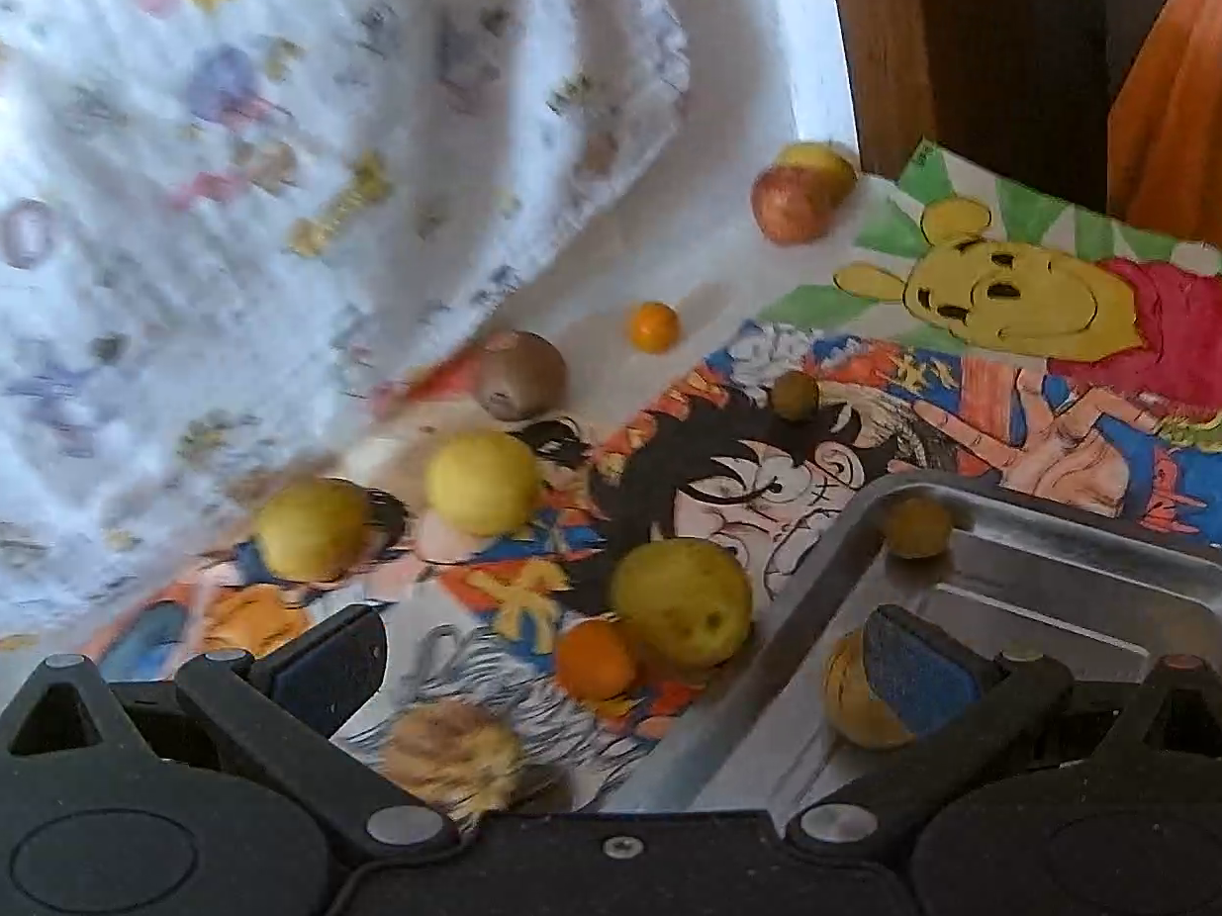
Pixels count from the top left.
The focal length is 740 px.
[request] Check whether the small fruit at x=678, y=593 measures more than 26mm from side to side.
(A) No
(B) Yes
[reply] (B) Yes
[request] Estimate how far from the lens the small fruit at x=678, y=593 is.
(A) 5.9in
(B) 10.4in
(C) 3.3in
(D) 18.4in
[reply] (B) 10.4in
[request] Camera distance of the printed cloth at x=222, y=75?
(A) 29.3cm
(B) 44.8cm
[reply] (A) 29.3cm
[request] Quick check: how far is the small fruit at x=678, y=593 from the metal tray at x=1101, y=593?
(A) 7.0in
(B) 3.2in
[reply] (A) 7.0in
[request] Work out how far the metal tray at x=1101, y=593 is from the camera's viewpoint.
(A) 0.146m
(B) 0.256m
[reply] (B) 0.256m
